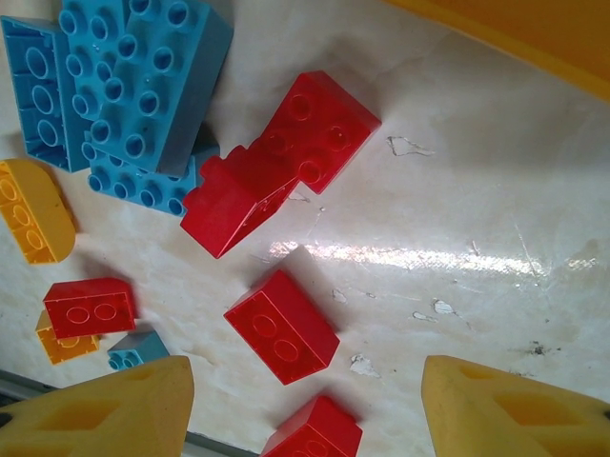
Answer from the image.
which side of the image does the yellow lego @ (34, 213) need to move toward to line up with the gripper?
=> right
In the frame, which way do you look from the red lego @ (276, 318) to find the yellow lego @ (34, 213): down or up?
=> up
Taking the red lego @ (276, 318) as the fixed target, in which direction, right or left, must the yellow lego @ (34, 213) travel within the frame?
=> right
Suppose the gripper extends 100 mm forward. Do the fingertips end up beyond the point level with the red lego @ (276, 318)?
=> yes
